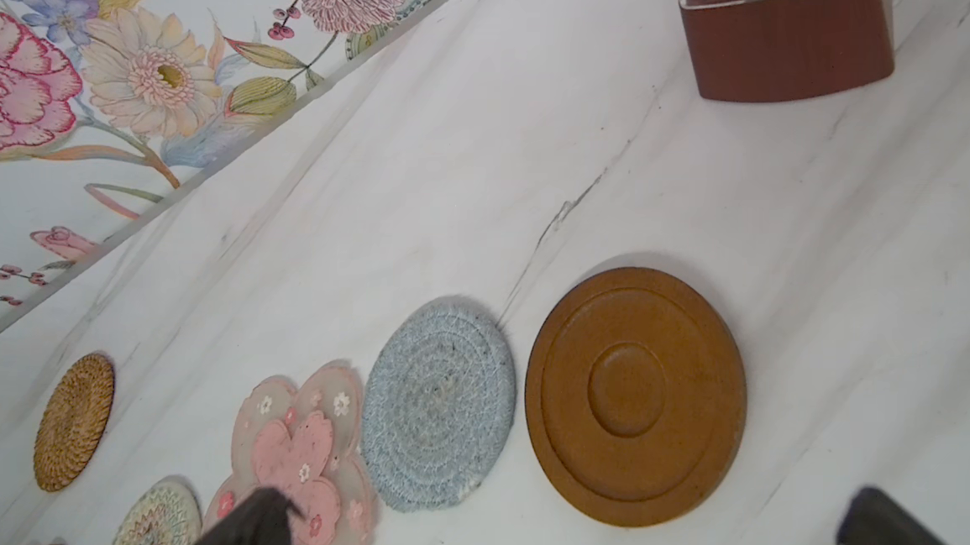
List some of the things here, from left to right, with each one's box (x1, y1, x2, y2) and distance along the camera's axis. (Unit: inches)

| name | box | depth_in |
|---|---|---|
| round beige woven coaster | [34, 353, 114, 492] | 19.5 |
| round light blue coaster | [361, 297, 516, 511] | 12.5 |
| round brown wooden coaster | [526, 268, 747, 527] | 10.4 |

